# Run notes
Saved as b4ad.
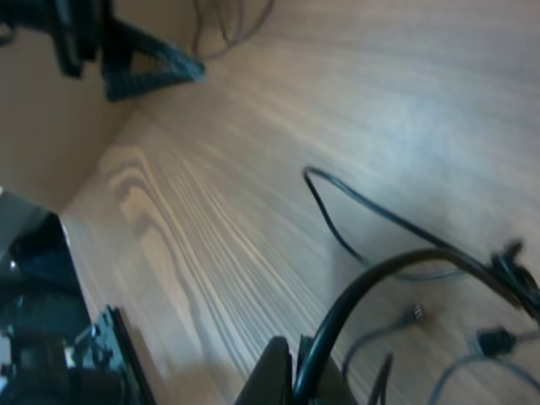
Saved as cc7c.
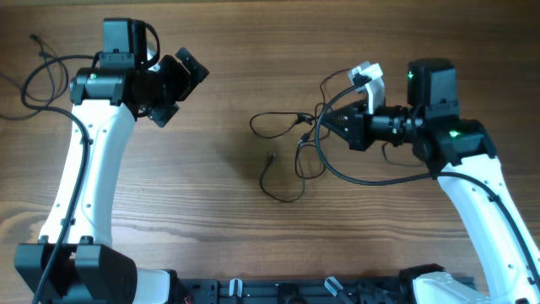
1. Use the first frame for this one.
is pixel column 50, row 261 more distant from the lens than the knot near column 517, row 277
yep
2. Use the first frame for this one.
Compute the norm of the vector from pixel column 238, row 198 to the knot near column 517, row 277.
344mm
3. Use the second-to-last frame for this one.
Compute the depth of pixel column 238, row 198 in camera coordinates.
541mm
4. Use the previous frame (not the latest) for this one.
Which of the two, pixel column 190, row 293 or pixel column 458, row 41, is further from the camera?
pixel column 190, row 293
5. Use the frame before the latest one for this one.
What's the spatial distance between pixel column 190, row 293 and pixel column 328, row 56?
360mm
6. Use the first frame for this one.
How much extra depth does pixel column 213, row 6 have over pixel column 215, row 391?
424mm
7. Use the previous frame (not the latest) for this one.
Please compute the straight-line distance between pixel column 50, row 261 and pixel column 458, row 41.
2104mm
